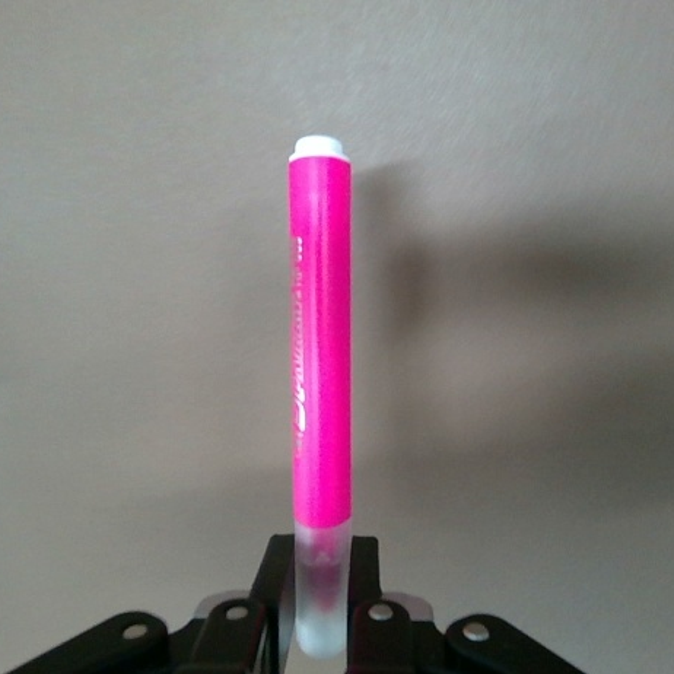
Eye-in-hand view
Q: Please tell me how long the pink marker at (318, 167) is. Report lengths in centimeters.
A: 12.9 cm
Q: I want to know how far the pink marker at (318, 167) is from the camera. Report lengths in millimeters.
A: 128 mm
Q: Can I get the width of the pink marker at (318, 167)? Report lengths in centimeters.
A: 1.3 cm
